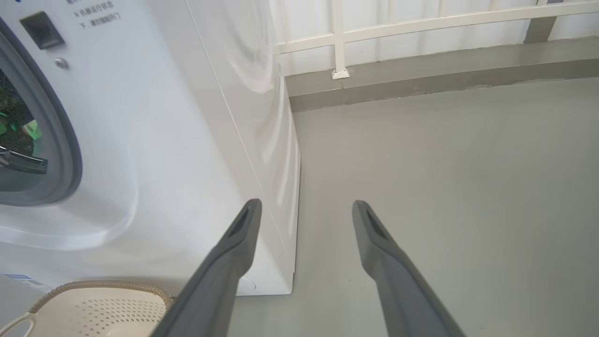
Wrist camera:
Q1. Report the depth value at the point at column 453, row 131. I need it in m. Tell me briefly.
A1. Looks like 0.711 m.

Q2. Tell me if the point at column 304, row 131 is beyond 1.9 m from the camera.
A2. no

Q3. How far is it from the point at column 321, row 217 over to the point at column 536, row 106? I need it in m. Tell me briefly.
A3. Roughly 0.825 m in a straight line.

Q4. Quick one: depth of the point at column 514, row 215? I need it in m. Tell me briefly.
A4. It's 0.466 m away.

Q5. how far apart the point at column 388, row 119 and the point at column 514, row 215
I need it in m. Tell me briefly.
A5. About 0.470 m apart.

